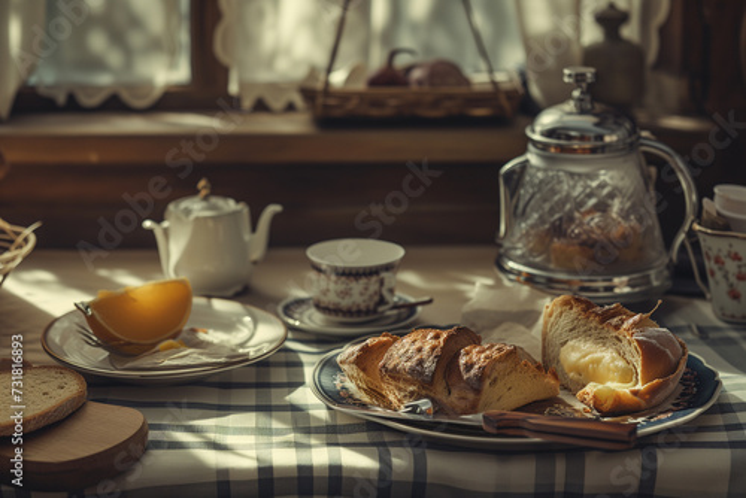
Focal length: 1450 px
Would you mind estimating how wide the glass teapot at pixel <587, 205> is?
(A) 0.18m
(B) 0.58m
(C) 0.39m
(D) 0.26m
(A)

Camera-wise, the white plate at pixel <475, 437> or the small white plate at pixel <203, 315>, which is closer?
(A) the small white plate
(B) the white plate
(B)

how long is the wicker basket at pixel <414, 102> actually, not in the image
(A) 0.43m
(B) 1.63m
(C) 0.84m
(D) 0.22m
(D)

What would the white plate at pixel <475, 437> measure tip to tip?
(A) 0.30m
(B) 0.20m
(A)

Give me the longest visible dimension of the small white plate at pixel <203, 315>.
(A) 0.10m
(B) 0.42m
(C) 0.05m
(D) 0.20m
(D)

